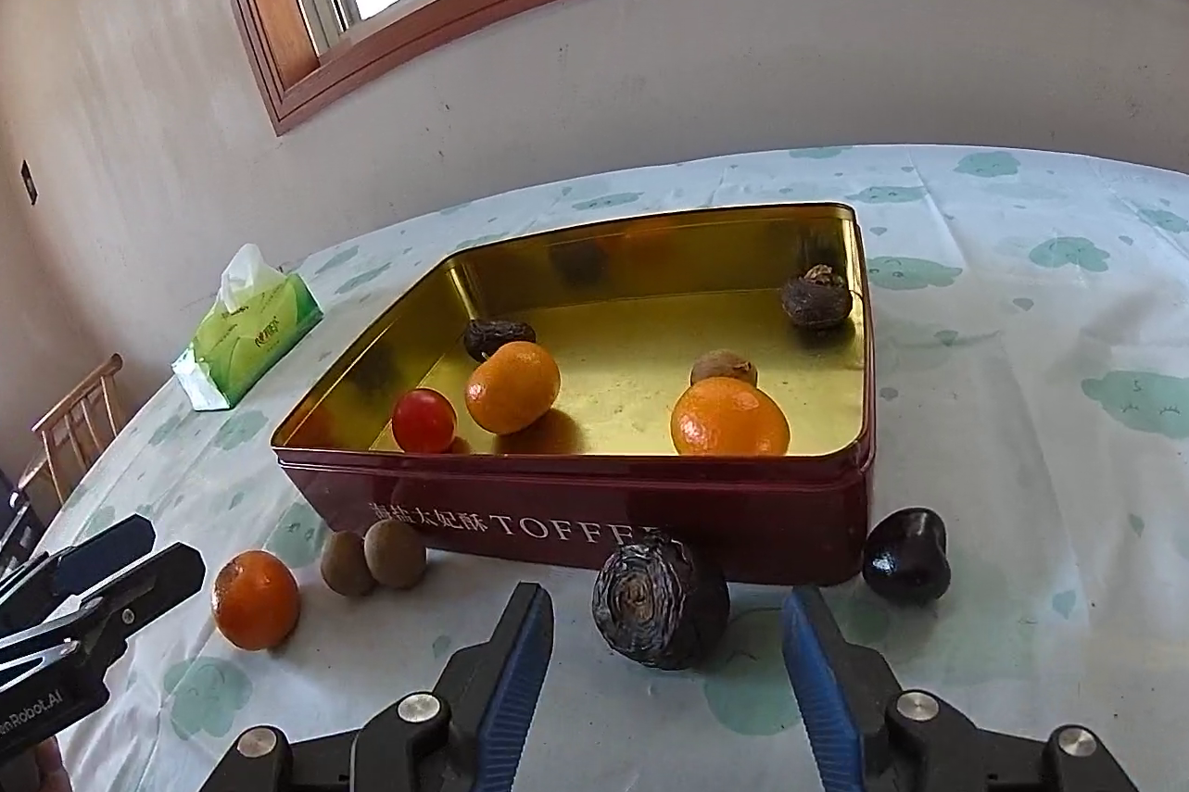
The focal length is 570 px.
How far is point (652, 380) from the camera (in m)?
0.258
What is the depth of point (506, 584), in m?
0.189
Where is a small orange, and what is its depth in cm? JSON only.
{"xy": [723, 414], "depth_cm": 18.2}
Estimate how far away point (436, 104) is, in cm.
64.4
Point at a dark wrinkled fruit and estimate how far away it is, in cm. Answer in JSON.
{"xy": [661, 602], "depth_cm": 14.0}
